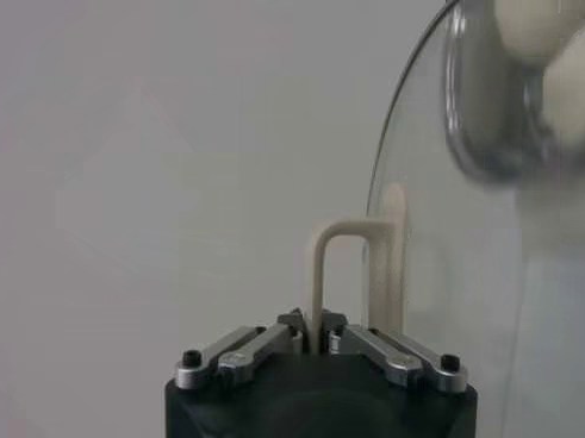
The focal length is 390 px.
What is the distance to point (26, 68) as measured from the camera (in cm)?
59.6

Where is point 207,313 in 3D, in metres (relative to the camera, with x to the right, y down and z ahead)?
(-0.127, 0.142, 0.590)

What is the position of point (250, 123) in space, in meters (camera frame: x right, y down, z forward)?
(-0.060, -0.138, 0.566)

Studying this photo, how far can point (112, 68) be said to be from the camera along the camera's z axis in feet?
1.911

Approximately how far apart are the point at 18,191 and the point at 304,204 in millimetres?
448

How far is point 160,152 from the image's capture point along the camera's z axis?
22.88 inches

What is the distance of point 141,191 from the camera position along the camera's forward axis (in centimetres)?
58.8

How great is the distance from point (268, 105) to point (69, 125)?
307 mm

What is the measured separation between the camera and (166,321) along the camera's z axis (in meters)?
0.595

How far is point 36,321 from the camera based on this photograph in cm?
61.8

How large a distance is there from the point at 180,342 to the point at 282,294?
175 mm

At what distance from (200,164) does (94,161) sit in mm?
167

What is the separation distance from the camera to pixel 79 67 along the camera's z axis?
1.926ft

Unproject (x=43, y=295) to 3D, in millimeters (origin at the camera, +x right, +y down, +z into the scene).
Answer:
(-392, 121, 614)

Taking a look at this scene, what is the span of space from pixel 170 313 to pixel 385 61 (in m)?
0.483

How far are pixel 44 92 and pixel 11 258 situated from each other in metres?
0.266

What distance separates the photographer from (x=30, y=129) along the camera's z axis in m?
0.602

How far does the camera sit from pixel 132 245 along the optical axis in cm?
59.3
